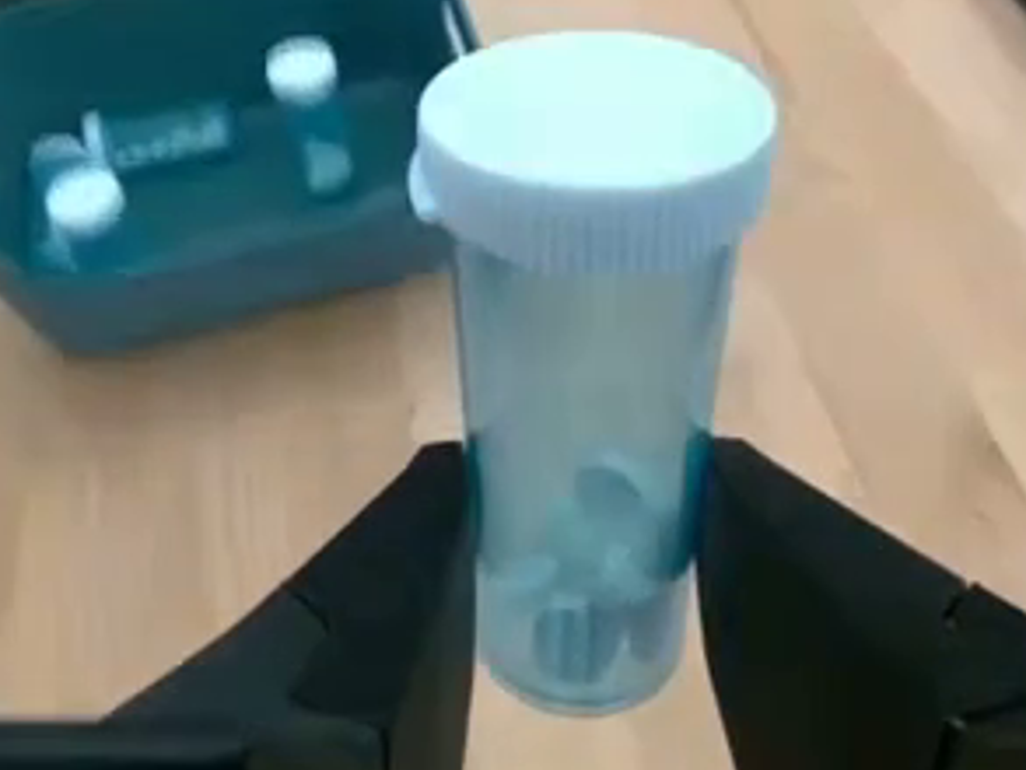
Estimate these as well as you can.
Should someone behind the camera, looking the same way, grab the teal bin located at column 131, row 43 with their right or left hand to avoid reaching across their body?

Left

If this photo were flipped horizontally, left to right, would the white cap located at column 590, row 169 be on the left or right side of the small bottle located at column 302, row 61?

Left

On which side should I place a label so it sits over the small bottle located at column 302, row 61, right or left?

Left

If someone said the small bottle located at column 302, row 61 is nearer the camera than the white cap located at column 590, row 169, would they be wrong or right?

Wrong

